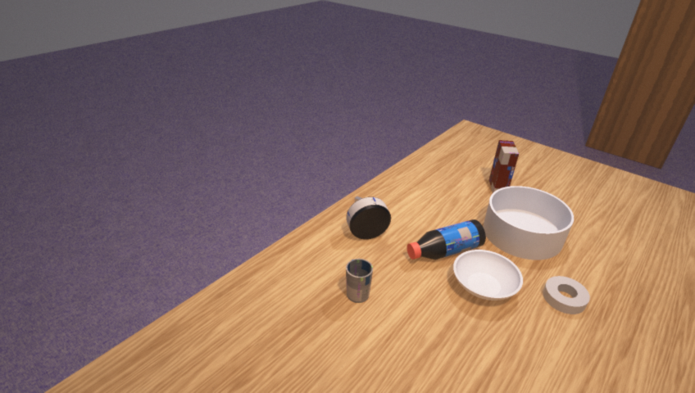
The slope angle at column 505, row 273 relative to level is 43°.
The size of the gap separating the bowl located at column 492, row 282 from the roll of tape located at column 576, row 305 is 5 centimeters.
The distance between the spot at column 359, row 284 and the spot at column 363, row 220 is 16 centimeters.
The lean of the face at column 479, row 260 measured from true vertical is 43°.
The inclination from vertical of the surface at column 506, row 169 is 0°.
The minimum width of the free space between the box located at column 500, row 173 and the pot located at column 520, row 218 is 6 centimeters.
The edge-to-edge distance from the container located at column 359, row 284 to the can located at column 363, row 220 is 11 centimeters.
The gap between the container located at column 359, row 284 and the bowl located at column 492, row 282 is 15 centimeters.
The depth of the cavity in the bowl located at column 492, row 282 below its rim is 3 centimeters.
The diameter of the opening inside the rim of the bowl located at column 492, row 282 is 11 centimeters.
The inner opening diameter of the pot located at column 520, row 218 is 15 centimeters.
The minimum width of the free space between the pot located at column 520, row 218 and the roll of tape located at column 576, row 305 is 6 centimeters.
